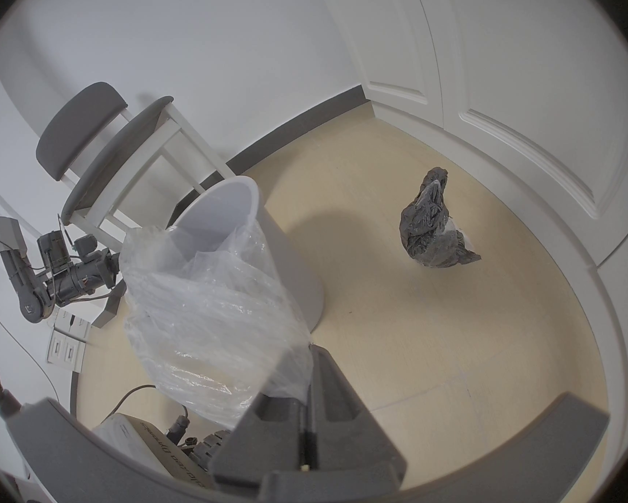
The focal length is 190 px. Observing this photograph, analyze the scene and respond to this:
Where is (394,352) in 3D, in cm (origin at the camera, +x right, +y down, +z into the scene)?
(12.6, 15.6, 25.8)

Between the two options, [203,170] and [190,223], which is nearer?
[190,223]

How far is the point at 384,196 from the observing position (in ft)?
1.38

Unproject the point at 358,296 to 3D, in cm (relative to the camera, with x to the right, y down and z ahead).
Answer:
(8.1, 8.2, 33.1)

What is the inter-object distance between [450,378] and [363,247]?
274 millimetres

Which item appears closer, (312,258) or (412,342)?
(412,342)

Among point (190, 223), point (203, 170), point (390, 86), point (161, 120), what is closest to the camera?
point (190, 223)

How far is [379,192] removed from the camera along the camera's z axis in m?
0.43

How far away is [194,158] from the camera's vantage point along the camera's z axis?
0.74m

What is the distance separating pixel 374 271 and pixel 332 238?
4.99 inches

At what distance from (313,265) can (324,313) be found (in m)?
0.11

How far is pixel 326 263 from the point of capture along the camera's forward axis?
396 mm

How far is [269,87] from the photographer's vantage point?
0.62m

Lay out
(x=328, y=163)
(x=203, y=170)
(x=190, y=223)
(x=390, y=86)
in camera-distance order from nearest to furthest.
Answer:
(x=190, y=223) → (x=390, y=86) → (x=328, y=163) → (x=203, y=170)

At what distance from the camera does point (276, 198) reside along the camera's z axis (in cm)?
61.3

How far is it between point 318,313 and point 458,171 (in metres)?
0.46

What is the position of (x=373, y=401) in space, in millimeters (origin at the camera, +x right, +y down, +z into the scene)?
(93, 225, 231)

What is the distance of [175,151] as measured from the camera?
27.06 inches

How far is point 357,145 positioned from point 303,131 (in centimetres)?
36.5

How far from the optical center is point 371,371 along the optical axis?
257 millimetres

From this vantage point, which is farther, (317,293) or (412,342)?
(317,293)

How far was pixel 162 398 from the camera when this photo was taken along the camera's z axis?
37.0cm

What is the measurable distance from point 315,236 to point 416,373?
34.2 cm
